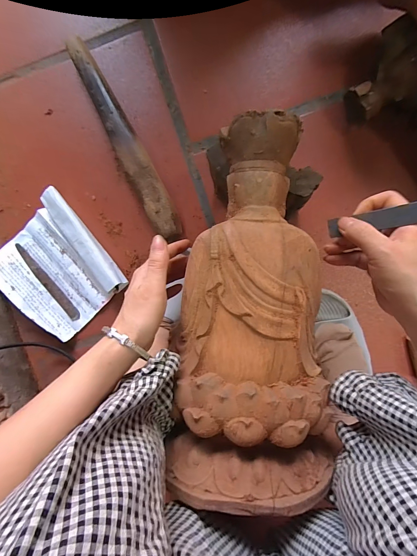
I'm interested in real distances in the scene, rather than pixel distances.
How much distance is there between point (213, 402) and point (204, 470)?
0.07 metres

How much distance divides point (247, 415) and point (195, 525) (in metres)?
0.10

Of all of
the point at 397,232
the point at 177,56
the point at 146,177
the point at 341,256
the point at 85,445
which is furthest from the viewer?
the point at 177,56

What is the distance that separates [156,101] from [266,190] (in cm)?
36.5

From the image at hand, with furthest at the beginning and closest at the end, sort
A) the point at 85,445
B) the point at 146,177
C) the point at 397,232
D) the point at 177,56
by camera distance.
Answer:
the point at 177,56, the point at 146,177, the point at 397,232, the point at 85,445

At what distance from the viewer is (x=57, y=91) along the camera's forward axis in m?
0.55

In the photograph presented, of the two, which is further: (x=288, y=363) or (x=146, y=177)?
(x=146, y=177)

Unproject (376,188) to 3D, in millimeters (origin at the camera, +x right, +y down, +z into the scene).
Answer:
(277, -147, 481)

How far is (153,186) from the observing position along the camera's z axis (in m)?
0.47

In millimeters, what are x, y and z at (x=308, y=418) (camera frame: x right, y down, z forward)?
(97, 137, 285)

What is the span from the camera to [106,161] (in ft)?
1.75

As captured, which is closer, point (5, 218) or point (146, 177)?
point (146, 177)

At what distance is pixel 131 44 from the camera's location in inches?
21.20

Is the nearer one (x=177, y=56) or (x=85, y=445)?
(x=85, y=445)

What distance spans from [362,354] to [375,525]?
0.26 meters

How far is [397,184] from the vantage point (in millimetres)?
470

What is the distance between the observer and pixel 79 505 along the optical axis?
16.4 cm

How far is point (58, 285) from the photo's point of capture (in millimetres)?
537

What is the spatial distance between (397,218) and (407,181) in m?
0.26

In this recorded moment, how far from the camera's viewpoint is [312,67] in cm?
49.9

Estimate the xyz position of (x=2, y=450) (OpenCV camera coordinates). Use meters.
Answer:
(-0.157, 0.132, 0.223)

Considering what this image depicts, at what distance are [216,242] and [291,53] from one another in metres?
0.43

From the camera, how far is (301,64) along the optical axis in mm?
500
